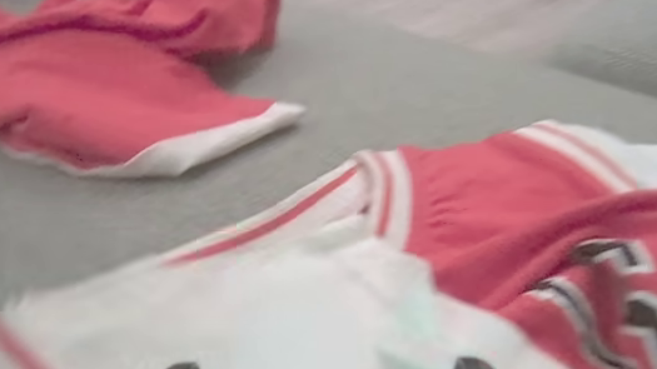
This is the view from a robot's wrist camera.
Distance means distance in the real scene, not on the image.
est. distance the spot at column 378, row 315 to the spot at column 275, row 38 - 31 cm
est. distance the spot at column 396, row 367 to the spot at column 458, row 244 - 8 cm
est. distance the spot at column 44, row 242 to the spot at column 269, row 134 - 12 cm
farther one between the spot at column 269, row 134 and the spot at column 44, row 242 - The spot at column 269, row 134
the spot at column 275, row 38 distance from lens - 46 cm
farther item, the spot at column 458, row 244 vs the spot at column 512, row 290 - The spot at column 458, row 244
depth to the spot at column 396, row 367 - 15 cm
